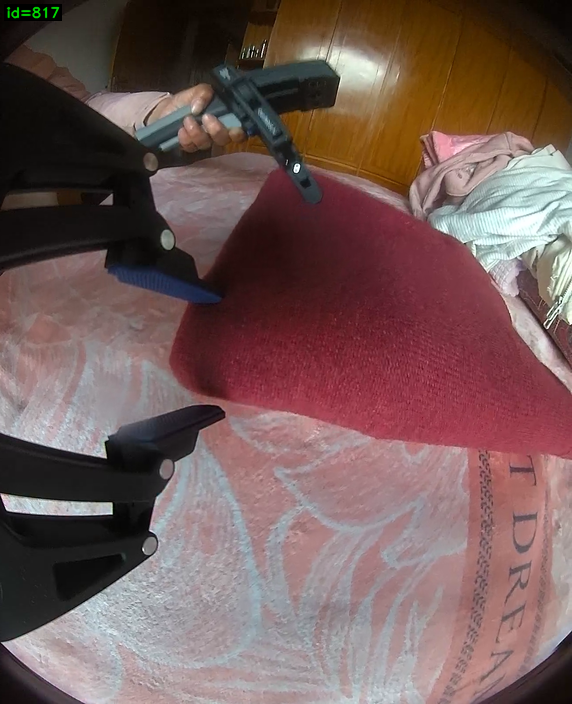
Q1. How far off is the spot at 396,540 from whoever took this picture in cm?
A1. 10.9 cm.

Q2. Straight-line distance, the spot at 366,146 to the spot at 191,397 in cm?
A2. 191.8 cm.

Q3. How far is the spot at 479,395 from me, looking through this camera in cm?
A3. 13.8 cm.

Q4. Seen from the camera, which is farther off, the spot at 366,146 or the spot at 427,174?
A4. The spot at 366,146.

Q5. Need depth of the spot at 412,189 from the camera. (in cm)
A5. 49.9 cm.

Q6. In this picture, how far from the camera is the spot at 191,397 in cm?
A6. 14.5 cm.

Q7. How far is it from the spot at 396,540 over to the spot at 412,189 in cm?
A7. 66.8 cm.

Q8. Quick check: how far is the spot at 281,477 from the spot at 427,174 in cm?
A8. 64.7 cm.

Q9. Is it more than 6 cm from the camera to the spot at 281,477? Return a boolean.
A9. True

